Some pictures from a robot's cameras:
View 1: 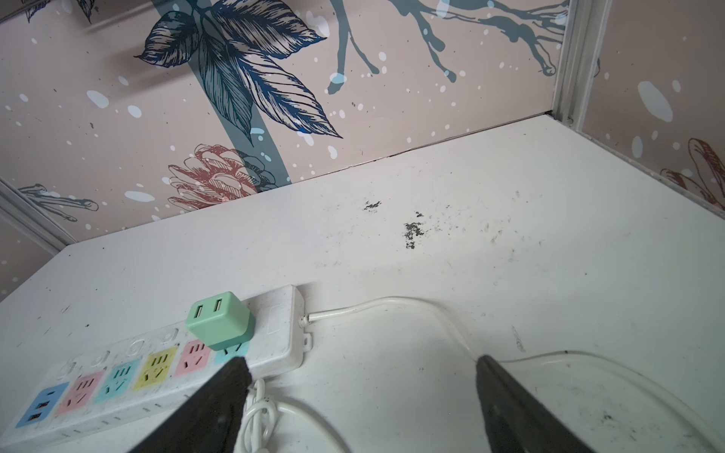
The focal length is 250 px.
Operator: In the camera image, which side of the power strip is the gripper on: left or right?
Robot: right
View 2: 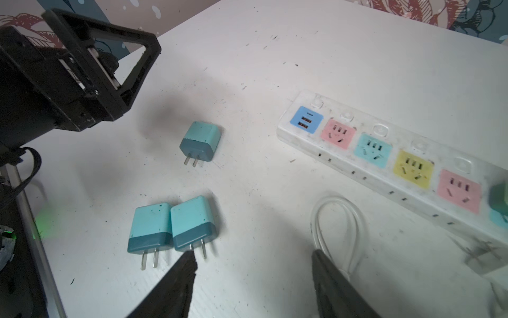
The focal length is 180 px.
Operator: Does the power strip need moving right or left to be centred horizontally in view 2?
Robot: left
